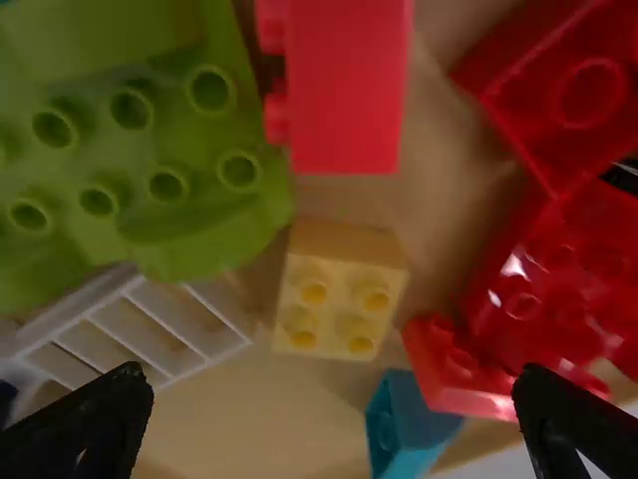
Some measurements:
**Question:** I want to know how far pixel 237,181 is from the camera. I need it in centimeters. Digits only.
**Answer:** 8.4

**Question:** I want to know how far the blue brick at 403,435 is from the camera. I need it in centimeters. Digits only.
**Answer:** 13.3

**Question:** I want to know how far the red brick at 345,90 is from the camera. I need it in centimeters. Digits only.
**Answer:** 6.7

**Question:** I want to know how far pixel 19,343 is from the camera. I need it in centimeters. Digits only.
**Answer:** 12.7

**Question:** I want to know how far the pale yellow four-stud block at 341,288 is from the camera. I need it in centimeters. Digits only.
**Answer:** 10.4

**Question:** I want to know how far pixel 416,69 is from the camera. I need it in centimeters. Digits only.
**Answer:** 9.2

